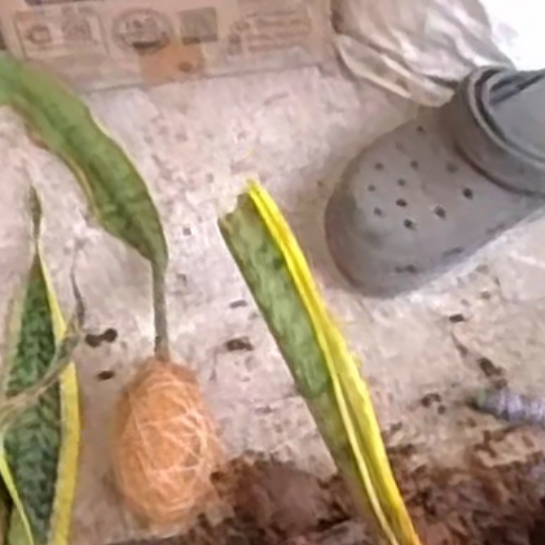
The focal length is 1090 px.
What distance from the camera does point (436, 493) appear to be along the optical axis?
2.166 feet

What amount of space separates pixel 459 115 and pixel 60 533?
1.219ft

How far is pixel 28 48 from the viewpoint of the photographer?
786 millimetres

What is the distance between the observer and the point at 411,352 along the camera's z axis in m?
0.71

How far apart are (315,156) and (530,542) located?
0.31 meters

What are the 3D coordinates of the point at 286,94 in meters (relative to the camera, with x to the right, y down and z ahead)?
(0.010, -0.132, 0.821)

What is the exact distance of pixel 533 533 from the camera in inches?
24.74

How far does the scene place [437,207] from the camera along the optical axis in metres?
0.69

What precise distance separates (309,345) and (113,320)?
35.8 centimetres

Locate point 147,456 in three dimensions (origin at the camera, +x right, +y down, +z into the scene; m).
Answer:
(-0.071, 0.104, 0.614)

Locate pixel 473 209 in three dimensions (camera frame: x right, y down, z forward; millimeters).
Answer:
(126, -39, 689)

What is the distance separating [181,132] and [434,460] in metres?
0.31

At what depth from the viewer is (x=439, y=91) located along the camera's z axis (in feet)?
2.61

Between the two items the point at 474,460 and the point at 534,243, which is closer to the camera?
the point at 474,460

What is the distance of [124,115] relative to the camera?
816mm

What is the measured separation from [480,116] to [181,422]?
0.883 ft

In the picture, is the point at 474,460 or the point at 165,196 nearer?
the point at 474,460

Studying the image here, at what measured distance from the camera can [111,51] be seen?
79.2cm

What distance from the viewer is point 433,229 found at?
688 millimetres

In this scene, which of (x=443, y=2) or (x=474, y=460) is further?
(x=443, y=2)

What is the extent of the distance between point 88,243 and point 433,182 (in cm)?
23.9
